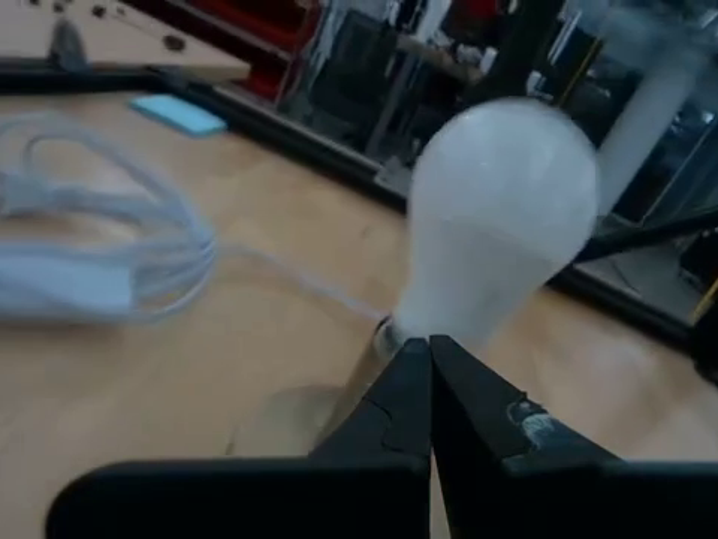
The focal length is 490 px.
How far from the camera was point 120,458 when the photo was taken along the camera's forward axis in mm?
174

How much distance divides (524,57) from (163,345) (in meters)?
0.455

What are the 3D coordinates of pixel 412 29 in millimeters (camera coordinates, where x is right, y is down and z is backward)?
(277, -1240, -2492)

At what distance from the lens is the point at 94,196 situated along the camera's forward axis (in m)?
0.306

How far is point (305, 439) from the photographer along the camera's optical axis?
216mm

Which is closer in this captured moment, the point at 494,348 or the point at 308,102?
the point at 494,348

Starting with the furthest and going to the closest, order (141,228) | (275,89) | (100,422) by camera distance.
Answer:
(275,89)
(141,228)
(100,422)

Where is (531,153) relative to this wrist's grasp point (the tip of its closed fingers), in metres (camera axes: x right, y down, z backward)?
(0.035, -0.054, -0.032)

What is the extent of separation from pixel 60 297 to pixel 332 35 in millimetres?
3626

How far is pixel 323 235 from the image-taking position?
41.6 cm

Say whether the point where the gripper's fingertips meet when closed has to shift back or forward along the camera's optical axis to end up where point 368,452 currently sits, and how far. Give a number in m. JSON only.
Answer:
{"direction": "back", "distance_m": 0.050}

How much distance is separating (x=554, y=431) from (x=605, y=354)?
0.445 meters

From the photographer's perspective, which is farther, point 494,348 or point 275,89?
point 275,89

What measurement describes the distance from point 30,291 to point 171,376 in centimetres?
6.5

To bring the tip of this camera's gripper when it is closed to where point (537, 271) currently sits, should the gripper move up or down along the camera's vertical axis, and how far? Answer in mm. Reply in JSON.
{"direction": "up", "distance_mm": 19}

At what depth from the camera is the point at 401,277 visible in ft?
1.341

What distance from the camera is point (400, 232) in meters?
0.505

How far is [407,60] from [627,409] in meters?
2.544

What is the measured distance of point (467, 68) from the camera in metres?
2.279

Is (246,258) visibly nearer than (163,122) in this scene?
Yes

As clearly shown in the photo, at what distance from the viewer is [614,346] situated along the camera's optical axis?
1.564 ft

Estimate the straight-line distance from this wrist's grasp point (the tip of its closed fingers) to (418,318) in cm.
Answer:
4.3

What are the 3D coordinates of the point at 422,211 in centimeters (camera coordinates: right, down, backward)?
(1.9, -1.7, -14.7)

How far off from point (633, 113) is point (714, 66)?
2.363 ft

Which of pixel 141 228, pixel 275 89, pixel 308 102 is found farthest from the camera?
pixel 308 102

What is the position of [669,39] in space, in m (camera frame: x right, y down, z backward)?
(2.649, -1.959, -3.978)

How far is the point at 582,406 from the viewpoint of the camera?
345 mm
